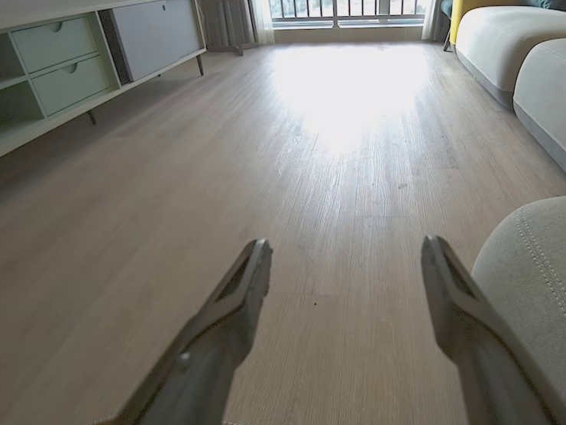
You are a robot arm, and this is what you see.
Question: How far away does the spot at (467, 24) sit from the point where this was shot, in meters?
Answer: I'd say 2.050 m.

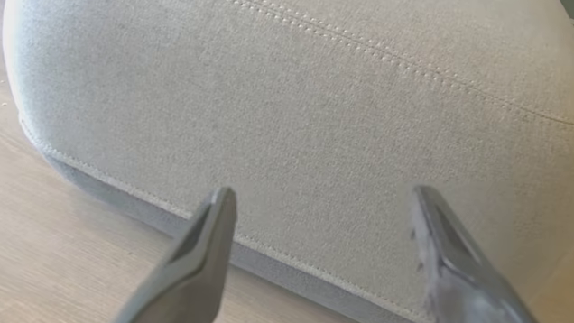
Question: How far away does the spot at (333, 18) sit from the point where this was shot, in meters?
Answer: I'd say 0.334 m.

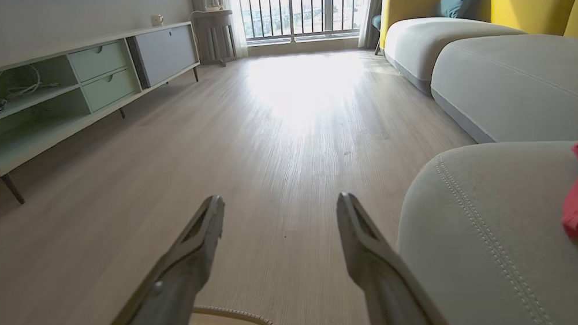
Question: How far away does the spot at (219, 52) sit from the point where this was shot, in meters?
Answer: I'd say 3.230 m.

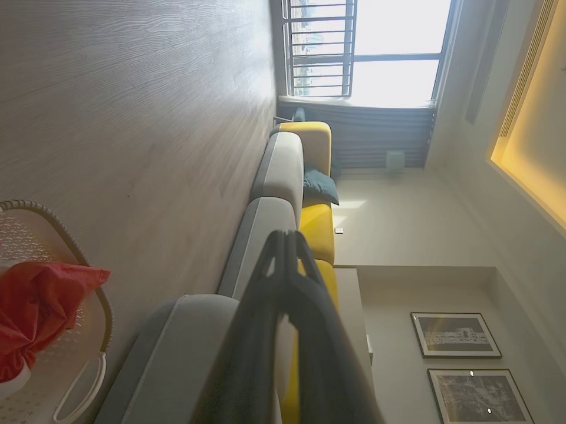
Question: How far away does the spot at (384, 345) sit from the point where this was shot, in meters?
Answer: I'd say 2.257 m.

